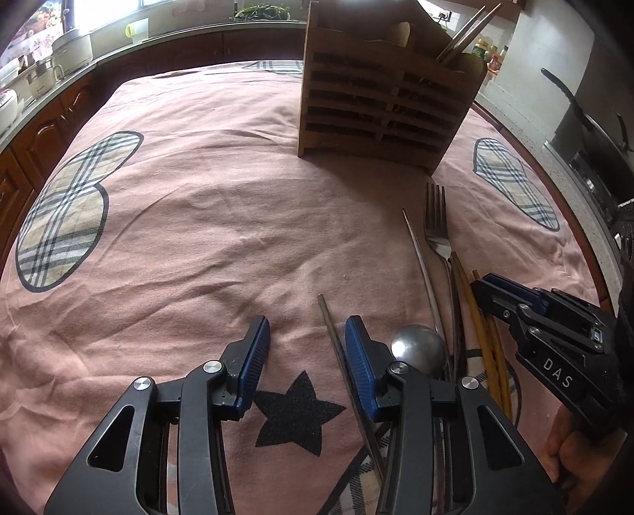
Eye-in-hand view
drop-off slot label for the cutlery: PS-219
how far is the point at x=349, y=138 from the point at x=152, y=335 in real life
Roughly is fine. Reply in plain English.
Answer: The distance is about 20 cm.
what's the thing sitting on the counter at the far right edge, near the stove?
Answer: a dark frying pan or wok
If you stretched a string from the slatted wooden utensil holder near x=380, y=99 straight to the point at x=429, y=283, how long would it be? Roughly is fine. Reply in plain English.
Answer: My estimate is 14 cm.
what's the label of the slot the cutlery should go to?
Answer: the cutlery should go to slot PS-219.
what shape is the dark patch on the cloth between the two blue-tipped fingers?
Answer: a five-pointed star
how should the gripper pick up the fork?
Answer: by the handle, not the tines
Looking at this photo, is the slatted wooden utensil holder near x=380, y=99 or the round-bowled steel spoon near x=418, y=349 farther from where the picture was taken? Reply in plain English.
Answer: The slatted wooden utensil holder is further.
